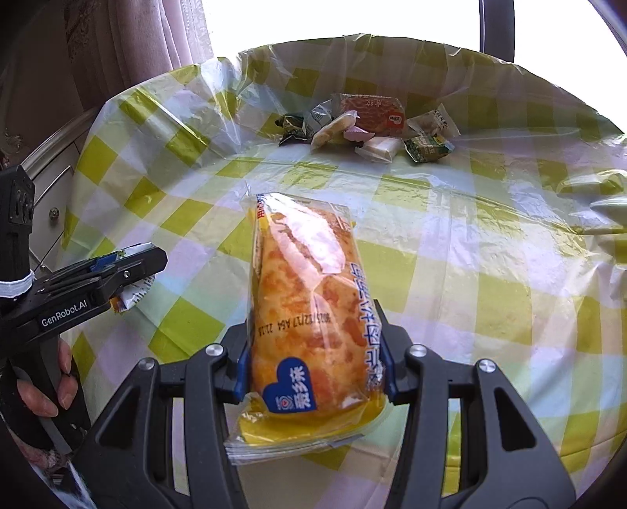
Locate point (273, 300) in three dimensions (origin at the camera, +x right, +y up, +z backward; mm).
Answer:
(-16, -20, -85)

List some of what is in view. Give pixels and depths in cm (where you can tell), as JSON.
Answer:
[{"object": "white drawer cabinet", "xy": [50, 188]}, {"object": "long orange bread pack", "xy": [305, 313], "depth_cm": 8.0}, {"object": "curtain", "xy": [156, 39]}]

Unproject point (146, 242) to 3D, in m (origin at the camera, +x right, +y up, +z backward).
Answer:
(-0.206, 0.004, -0.239)

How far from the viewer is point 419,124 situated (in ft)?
1.017

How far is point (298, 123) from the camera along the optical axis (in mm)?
346

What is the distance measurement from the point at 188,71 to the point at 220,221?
1.057 feet

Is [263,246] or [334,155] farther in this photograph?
[334,155]

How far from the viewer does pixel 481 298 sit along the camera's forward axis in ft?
0.482

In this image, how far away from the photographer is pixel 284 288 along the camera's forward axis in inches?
3.42

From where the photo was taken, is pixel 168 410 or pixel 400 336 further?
pixel 400 336

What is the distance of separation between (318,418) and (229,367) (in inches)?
1.41

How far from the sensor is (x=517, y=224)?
189mm

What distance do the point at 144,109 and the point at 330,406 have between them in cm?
42.7

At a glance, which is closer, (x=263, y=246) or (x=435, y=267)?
(x=263, y=246)

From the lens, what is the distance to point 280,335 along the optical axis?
0.253 feet

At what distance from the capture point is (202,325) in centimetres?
16.2

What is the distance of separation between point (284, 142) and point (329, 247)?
1.015ft

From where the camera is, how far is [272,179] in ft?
0.934
